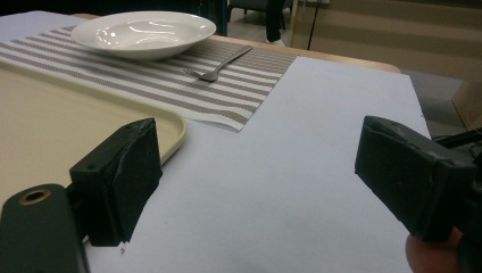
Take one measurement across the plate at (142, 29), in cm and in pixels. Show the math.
True size ≈ 19.3 cm
Opposite edges: (71, 35), (209, 35)
Size in the image = 209 - 71 = 138 px
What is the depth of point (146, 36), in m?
0.437
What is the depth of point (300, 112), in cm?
27.3
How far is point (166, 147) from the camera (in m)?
0.214
